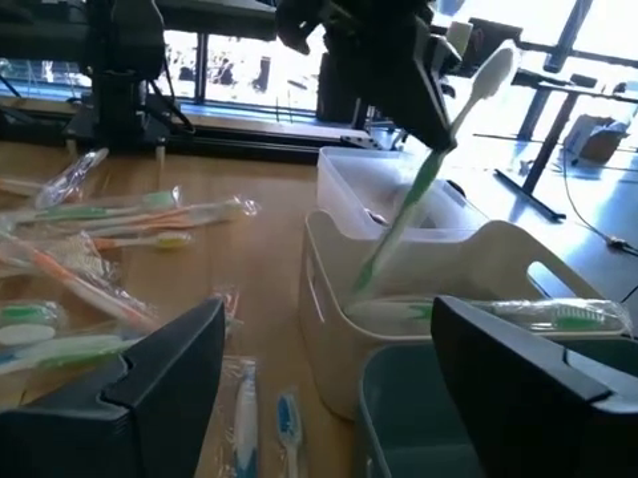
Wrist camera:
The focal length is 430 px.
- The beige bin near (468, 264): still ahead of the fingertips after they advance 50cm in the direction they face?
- nope
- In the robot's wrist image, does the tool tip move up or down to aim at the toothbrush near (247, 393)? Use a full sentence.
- In image space, the end effector points at the toothbrush near (247, 393) after moving down.
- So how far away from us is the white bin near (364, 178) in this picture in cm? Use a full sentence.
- Relative to the camera, the white bin near (364, 178) sits at a depth of 52.0cm.
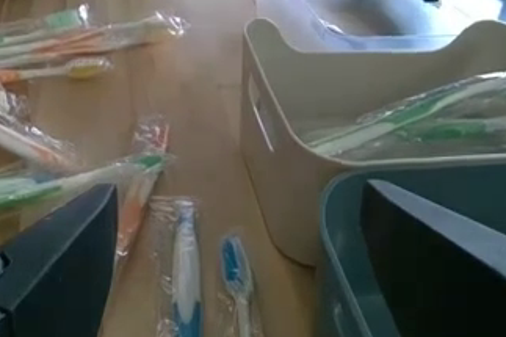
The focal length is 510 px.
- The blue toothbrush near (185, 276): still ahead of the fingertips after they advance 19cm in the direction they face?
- nope
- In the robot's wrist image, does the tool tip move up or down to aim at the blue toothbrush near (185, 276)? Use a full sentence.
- In image space, the end effector points at the blue toothbrush near (185, 276) after moving down.
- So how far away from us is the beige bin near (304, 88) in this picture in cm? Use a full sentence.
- Relative to the camera, the beige bin near (304, 88) sits at a depth of 35.0cm.
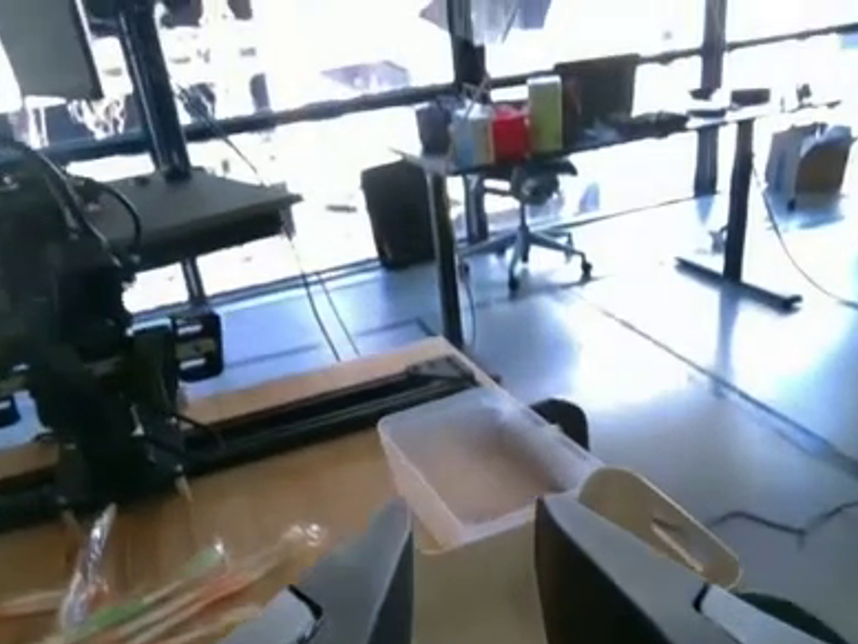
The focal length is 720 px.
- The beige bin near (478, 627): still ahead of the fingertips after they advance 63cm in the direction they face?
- nope
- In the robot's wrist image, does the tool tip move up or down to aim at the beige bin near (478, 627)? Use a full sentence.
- In image space, the end effector points at the beige bin near (478, 627) after moving down.
